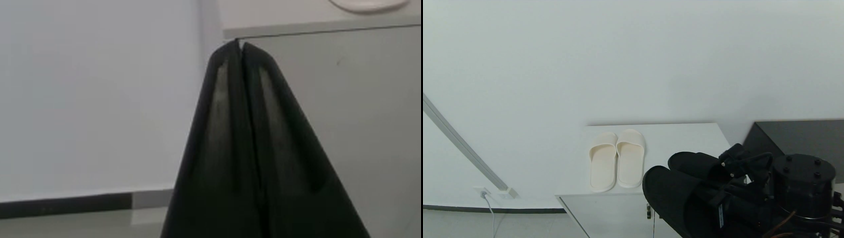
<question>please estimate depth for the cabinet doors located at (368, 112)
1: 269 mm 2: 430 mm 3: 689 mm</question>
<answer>2: 430 mm</answer>
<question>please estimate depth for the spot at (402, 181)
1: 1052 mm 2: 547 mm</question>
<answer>2: 547 mm</answer>
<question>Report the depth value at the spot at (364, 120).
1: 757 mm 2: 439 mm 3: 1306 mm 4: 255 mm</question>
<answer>2: 439 mm</answer>
